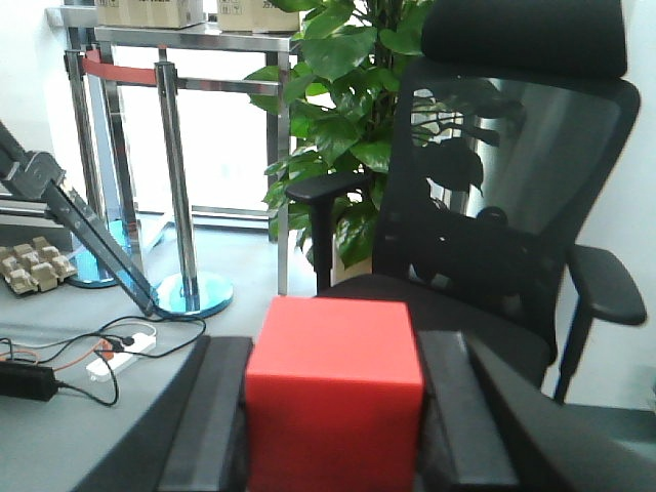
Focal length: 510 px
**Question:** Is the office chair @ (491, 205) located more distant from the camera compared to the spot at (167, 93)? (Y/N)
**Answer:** N

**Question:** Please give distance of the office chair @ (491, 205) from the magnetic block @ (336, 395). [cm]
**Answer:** 108.6 cm

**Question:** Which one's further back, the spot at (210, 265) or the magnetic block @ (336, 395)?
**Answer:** the spot at (210, 265)

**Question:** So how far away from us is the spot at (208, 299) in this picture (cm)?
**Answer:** 185.8 cm

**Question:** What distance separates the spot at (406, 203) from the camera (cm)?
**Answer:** 118.4 cm

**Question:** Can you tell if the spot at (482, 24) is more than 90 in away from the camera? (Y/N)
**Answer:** N

